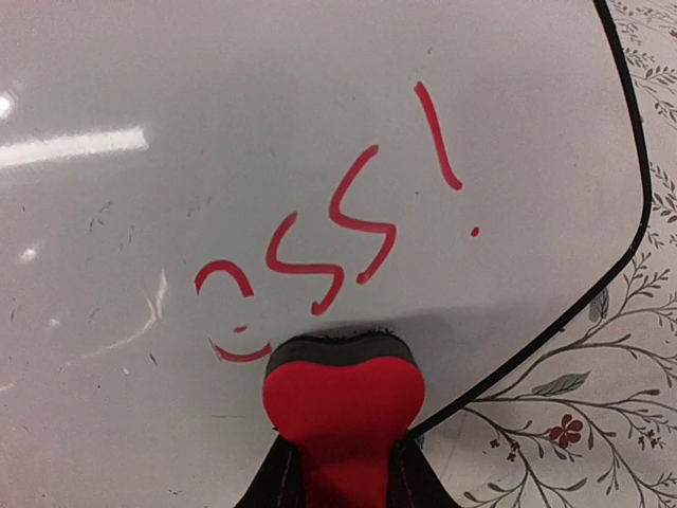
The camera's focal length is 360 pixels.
How much is the distance from the spot at pixel column 389, row 126 to the red eraser at column 341, row 402 (mm)?

64

which of the spot at pixel column 510, row 198 and the spot at pixel column 253, row 98 does the camera see from farther away

spot at pixel column 510, row 198

Say the depth of the red eraser at column 341, row 402. Give it in mm.

78

dist the spot at pixel column 253, row 98 to the spot at pixel column 268, row 395 (mm)?

65

Estimate the camera's range to the spot at pixel column 67, row 217. Give it in mm.

68

